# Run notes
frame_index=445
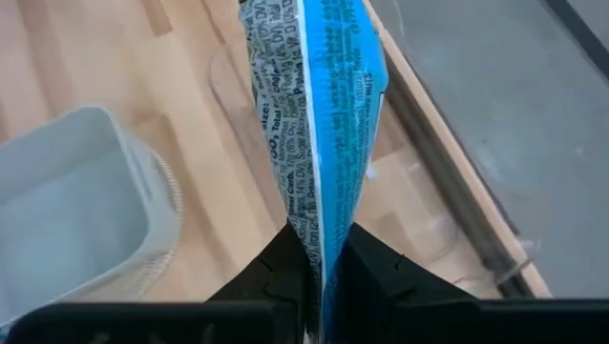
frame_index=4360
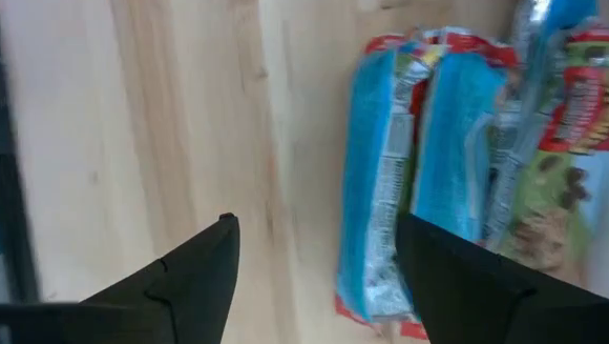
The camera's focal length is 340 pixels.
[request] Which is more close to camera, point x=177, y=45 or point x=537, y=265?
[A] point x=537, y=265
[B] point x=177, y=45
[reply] A
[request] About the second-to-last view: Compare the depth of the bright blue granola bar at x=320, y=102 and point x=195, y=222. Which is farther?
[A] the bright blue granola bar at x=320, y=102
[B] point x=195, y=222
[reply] B
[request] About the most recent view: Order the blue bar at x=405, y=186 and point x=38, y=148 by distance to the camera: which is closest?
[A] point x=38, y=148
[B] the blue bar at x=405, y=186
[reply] B
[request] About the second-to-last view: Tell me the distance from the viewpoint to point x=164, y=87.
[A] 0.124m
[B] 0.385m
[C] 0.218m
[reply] B
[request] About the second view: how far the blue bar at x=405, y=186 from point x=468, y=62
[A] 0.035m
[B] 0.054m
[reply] B
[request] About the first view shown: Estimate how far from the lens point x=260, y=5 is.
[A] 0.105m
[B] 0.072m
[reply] B
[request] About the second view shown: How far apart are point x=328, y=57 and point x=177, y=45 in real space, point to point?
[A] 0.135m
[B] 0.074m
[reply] B
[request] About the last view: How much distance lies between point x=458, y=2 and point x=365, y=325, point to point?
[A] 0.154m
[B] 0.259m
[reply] A
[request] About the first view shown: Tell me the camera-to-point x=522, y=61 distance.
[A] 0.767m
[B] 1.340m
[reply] B
